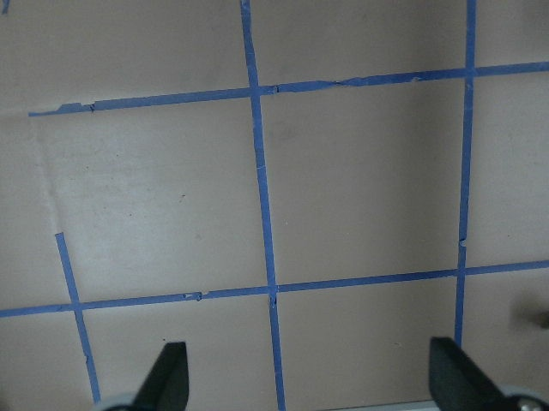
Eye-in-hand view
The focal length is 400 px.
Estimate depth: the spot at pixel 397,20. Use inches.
16.5
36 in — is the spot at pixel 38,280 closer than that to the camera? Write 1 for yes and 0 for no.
1
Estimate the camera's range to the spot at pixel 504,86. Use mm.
442
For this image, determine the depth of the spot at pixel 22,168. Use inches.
17.7
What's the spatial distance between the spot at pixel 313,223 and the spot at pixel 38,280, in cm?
34.5
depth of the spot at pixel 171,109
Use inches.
17.2
